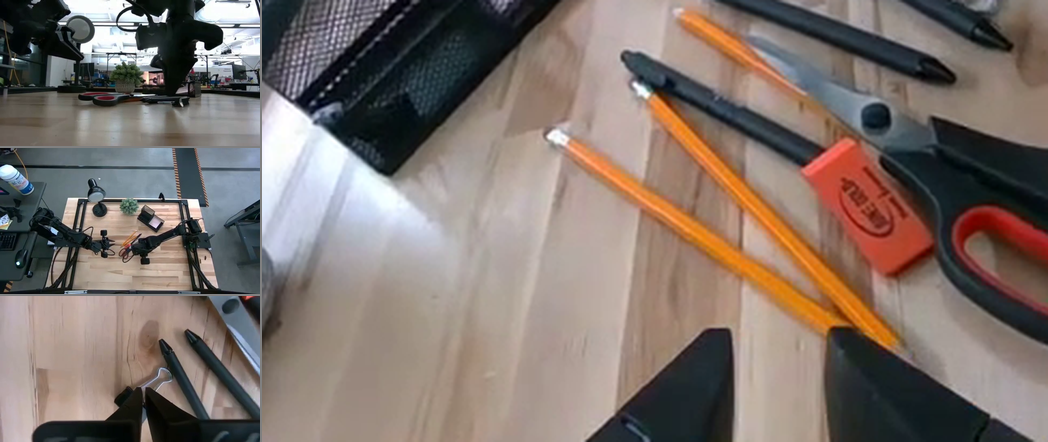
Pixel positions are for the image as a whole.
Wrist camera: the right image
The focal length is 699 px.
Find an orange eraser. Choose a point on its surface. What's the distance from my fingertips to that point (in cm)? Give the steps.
Where the fingertips would meet: pixel (793, 366), depth ≈ 11.0 cm
Orange eraser: pixel (866, 204), depth ≈ 22.6 cm
Forward = object depth - fingertip depth = 22.6 - 11.0 = 11.6 cm
Right of the fingertips ≈ 3.5 cm
Down from the fingertips ≈ -3.2 cm
Total distance = √(forward² + right² + down²) = √(11.6² + 3.5² + (-3.2)²) = 12.5 cm
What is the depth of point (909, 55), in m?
0.258
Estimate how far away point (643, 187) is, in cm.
27.5
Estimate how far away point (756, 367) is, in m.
0.221
